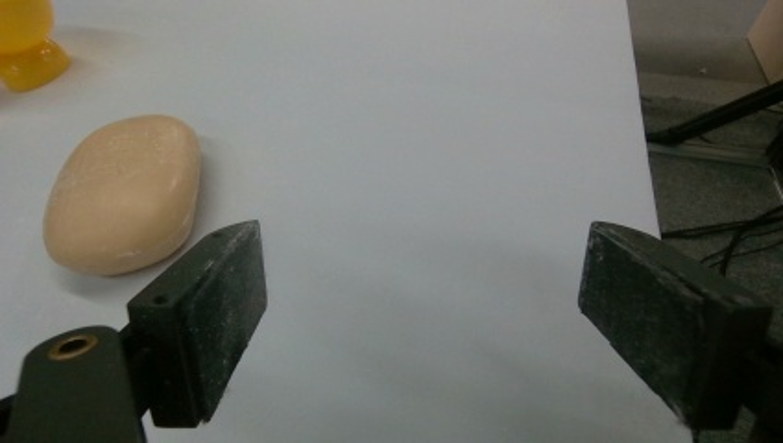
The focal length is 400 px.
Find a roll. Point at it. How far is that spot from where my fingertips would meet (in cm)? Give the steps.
Where the fingertips would meet: at (422, 244), depth ≈ 11.2 cm
Roll: at (124, 205), depth ≈ 14.7 cm
Forward = object depth - fingertip depth = 14.7 - 11.2 = 3.5 cm
Right of the fingertips ≈ -10.7 cm
Down from the fingertips ≈ -1.2 cm
Total distance = √(forward² + right² + down²) = √(3.5² + (-10.7)² + (-1.2)²) = 11.3 cm
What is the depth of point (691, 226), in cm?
86.6
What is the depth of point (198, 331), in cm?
6.6
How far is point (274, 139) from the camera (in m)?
0.211
